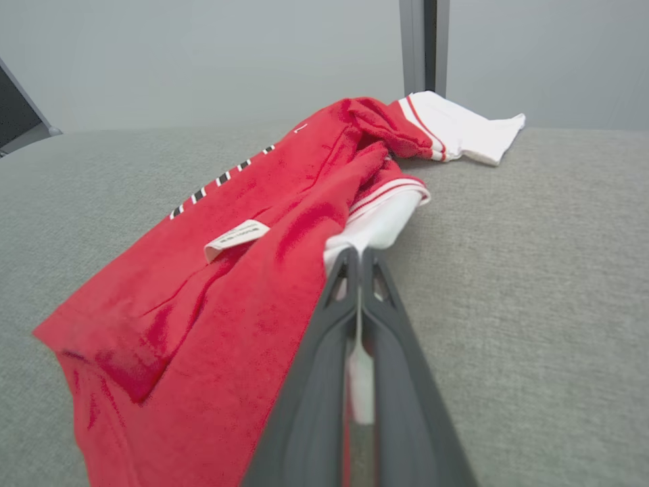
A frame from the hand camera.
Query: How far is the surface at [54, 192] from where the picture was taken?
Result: 339 mm
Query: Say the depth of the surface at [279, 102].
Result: 663 mm
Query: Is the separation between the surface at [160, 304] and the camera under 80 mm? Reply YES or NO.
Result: NO
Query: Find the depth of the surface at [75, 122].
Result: 923 mm
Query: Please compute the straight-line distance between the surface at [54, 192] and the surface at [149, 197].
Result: 128 mm
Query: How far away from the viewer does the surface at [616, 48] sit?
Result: 406 mm
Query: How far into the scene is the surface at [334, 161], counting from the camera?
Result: 217 mm
